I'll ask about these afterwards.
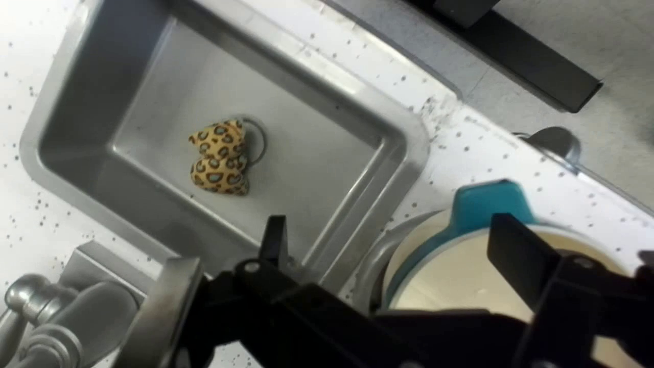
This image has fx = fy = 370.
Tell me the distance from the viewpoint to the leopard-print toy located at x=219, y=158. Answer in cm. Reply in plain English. Its depth is about 30.4 cm.
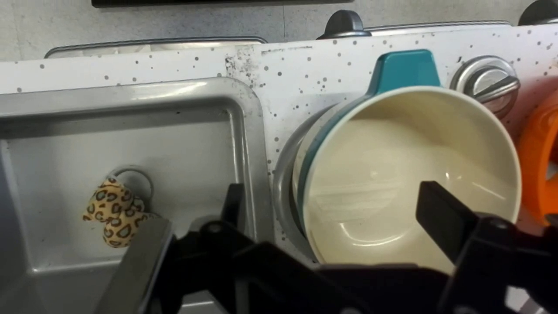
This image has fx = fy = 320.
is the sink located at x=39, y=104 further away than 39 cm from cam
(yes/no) no
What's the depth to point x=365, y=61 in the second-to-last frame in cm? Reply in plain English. Close to 24.3 cm.
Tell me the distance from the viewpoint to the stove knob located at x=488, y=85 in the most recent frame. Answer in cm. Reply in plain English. Roughly 23.8 cm.
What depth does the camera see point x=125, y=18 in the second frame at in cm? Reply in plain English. It's 74.6 cm away.
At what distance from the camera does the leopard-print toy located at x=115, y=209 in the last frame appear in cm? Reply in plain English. Roughly 27.9 cm.
